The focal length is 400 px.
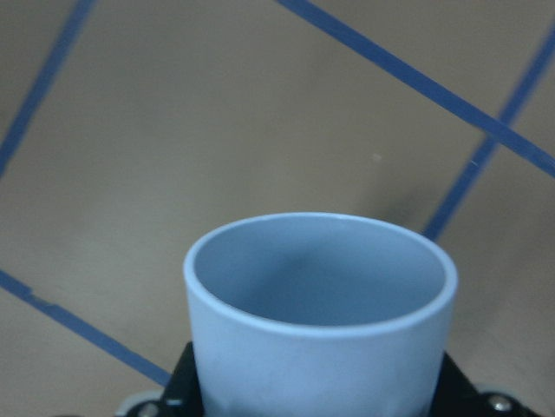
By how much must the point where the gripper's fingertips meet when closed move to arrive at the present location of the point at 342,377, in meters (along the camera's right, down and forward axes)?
(0.008, -0.004, -0.031)

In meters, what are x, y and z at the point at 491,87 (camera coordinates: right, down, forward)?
(0.126, -0.073, 0.238)

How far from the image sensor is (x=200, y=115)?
24.2 cm

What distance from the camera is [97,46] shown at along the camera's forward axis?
9.42 inches

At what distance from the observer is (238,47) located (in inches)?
9.38

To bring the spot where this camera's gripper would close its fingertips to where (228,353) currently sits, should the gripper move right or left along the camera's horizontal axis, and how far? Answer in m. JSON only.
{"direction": "left", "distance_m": 0.029}

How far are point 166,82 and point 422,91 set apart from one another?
0.500ft

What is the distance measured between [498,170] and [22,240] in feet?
0.964

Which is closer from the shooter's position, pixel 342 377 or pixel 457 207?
pixel 342 377

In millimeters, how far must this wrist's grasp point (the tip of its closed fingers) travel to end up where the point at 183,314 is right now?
116

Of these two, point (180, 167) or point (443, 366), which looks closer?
point (443, 366)

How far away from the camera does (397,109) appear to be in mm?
240

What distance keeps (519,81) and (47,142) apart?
0.936 ft

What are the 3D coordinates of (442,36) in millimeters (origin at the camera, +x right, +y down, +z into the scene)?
(96, -102, 236)

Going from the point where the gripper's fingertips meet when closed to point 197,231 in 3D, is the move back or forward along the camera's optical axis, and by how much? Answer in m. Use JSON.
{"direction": "forward", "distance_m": 0.087}

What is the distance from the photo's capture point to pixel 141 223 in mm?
247

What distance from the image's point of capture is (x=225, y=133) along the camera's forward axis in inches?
9.54

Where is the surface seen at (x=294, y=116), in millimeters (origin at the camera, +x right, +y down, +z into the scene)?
(9, -56, 241)

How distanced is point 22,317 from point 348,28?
26.8 cm

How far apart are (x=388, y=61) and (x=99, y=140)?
0.589 ft

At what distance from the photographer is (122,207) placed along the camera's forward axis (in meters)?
0.247

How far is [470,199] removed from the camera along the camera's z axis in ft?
0.799

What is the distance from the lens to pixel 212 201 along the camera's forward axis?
0.806 feet

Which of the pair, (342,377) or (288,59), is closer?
(342,377)

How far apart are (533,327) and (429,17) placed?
7.84 inches
